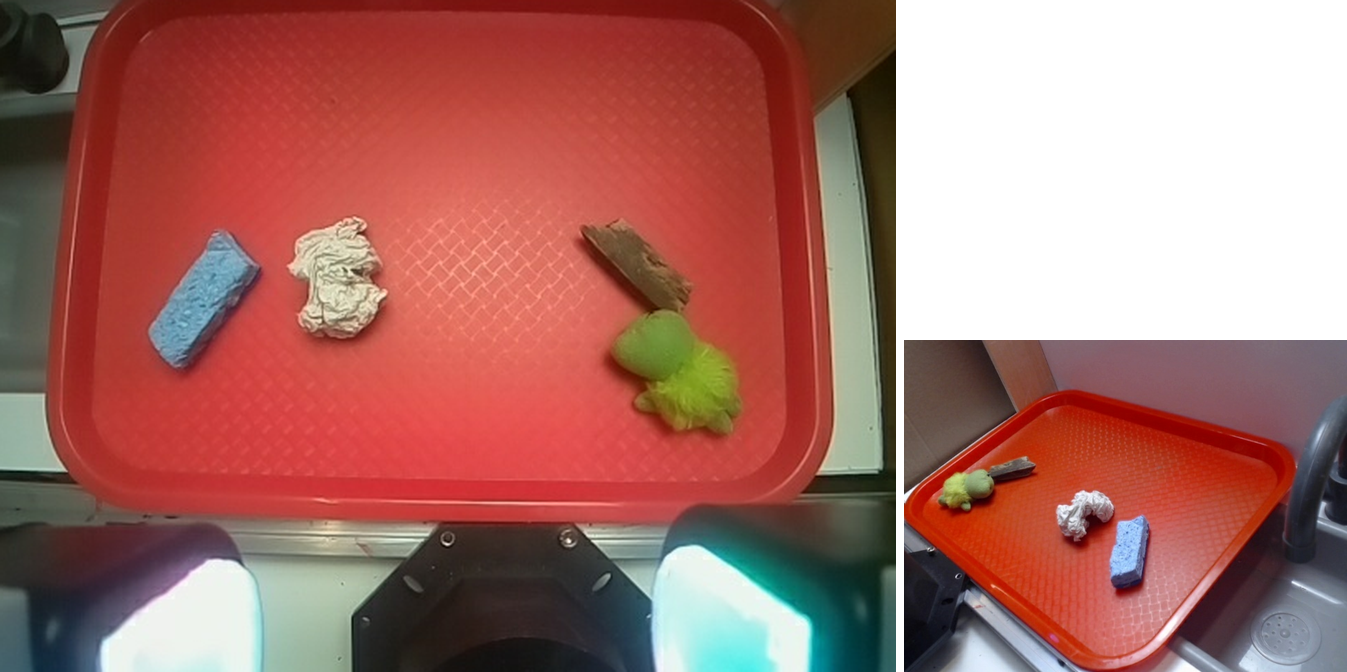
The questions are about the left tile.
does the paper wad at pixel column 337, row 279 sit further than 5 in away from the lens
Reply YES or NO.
YES
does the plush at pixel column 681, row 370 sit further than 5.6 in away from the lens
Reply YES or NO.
YES
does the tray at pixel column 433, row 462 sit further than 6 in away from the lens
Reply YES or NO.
YES
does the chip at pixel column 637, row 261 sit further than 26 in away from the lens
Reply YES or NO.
NO
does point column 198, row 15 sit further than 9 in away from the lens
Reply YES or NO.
YES
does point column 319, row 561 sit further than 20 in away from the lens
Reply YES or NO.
NO
